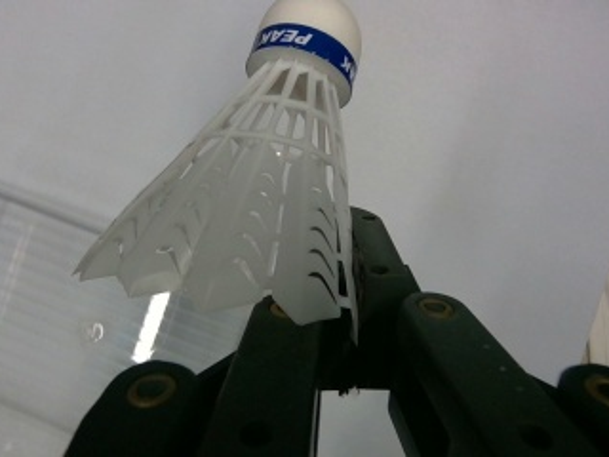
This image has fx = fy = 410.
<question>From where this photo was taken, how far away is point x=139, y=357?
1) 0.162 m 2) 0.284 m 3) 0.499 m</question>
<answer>2</answer>
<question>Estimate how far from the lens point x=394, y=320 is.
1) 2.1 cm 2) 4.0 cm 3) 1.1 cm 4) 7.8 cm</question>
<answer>4</answer>
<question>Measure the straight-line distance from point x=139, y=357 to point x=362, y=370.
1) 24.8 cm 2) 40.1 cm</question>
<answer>1</answer>
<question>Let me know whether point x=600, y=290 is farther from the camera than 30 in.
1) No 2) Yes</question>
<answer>1</answer>
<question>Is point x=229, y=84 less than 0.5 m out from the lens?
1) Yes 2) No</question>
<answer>1</answer>
